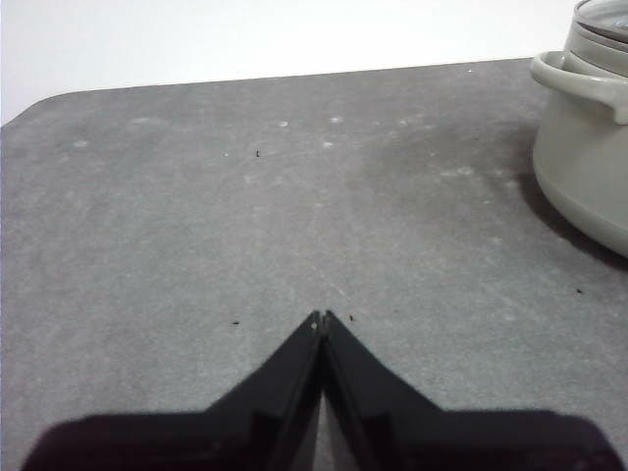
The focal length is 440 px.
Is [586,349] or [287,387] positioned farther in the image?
[586,349]

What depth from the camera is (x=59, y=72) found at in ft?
2.186

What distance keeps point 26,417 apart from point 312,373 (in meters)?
0.202

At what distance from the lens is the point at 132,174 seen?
1.461ft

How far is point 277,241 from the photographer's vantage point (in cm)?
34.0

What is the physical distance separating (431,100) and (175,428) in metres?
0.580

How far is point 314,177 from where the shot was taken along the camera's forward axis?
0.423 metres

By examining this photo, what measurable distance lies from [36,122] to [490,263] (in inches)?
23.00

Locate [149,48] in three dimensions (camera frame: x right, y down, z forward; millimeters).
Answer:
(-254, -277, 662)

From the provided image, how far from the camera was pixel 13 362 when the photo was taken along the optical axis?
257mm

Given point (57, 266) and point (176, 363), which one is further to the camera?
point (57, 266)

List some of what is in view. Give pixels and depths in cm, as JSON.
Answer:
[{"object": "pot", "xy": [590, 147], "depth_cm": 28.0}]

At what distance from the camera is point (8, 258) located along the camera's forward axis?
339 millimetres

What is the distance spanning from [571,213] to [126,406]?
30.2 cm

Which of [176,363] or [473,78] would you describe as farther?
[473,78]

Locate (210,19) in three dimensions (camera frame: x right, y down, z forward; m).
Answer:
(-0.160, -0.314, 0.648)

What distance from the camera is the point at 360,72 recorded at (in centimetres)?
69.4

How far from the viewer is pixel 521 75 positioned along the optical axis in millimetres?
640
